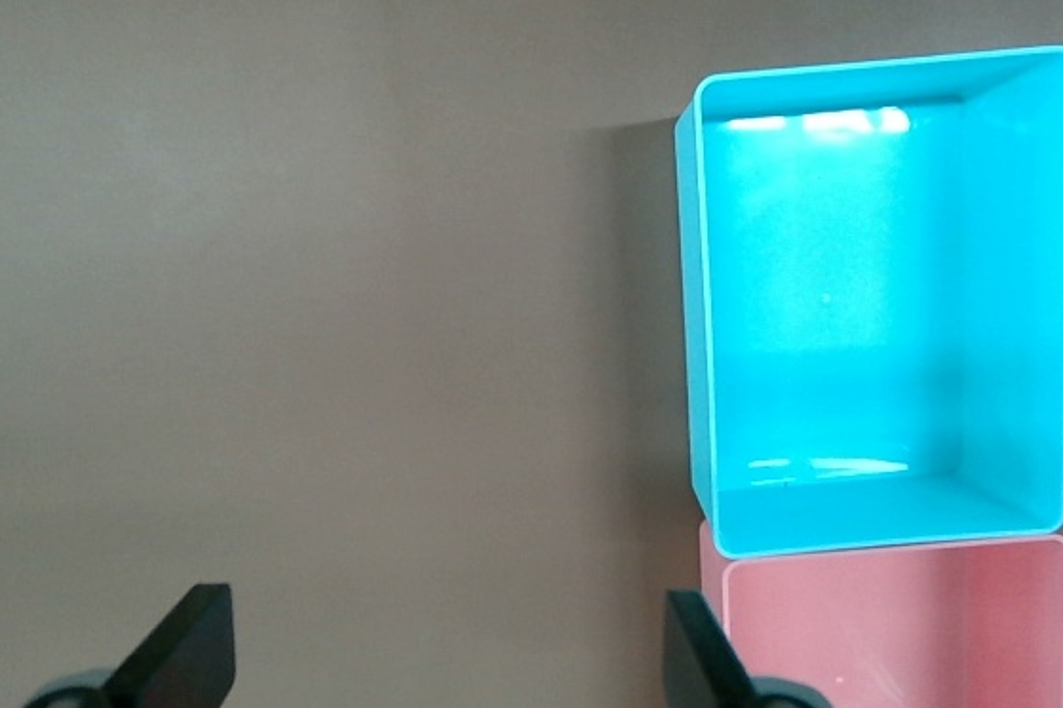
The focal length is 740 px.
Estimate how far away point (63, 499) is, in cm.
60.0
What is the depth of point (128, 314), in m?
0.579
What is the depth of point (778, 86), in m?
0.486
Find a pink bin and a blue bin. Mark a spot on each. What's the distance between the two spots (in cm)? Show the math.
Pink bin: pixel (919, 630), depth ≈ 61.1 cm
Blue bin: pixel (875, 210), depth ≈ 56.5 cm
Difference across the image ≈ 34.9 cm
Depth difference = 61.1 − 56.5 = 4.6 cm
Total distance = √(difference across the image² + depth difference²) = √(34.9² + 4.6²) = 35.2 cm
